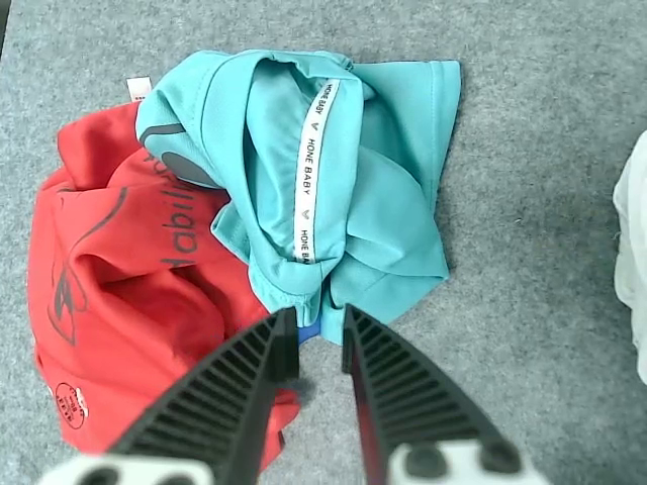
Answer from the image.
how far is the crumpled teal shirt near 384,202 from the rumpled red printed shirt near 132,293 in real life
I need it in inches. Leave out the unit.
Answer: 5.4
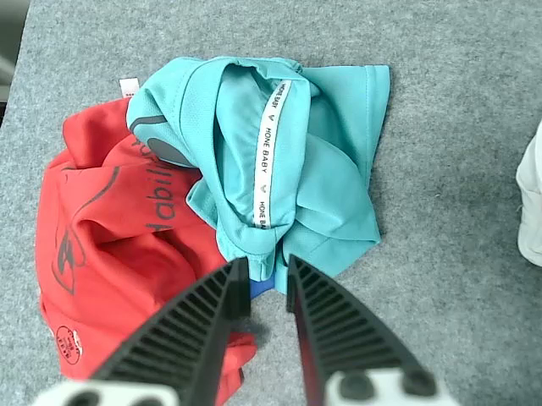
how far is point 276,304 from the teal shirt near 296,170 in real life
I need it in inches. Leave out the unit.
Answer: 5.1
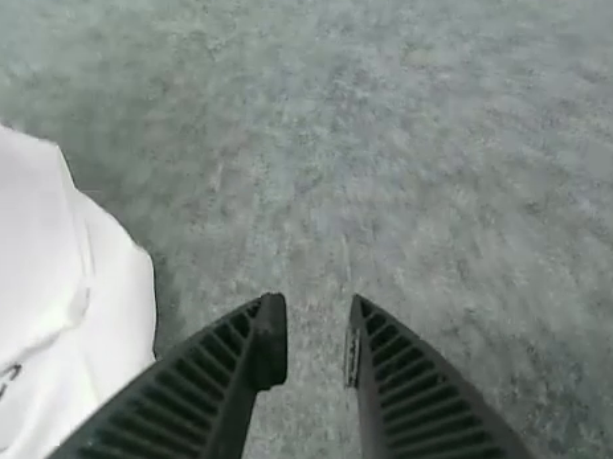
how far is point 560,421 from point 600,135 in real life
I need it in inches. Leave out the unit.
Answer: 5.7
